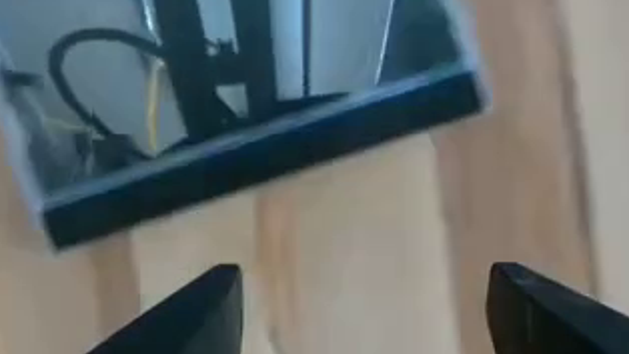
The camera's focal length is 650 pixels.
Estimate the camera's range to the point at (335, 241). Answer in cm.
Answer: 18.8
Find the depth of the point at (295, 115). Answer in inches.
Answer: 7.2
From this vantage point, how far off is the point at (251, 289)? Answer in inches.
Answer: 7.4
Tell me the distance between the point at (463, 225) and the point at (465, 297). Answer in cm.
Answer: 2.1
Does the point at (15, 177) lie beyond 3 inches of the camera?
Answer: yes
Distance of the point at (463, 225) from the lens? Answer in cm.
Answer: 18.9
